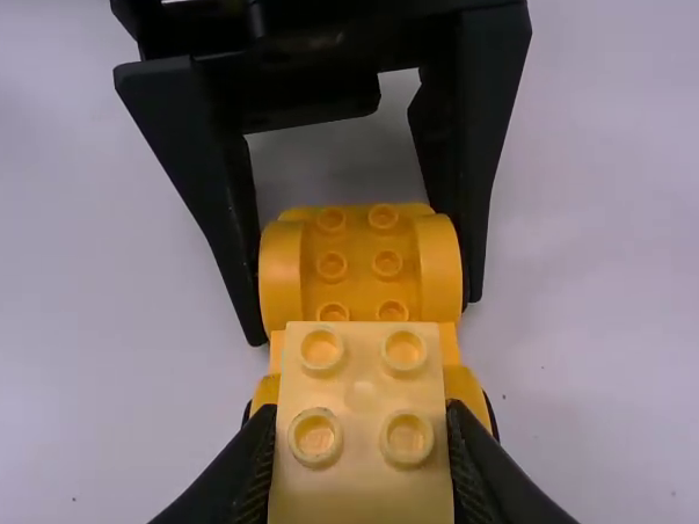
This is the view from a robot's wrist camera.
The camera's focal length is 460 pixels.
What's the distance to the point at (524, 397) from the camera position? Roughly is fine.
0.13 metres
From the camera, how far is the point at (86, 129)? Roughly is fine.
0.20 metres
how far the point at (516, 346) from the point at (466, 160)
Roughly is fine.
0.06 metres
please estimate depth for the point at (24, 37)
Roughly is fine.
0.23 metres
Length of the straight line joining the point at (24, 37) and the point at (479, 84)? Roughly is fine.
0.24 metres
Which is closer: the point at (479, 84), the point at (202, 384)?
the point at (479, 84)
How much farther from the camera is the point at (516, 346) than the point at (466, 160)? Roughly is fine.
0.02 metres
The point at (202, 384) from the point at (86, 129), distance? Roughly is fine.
0.13 metres
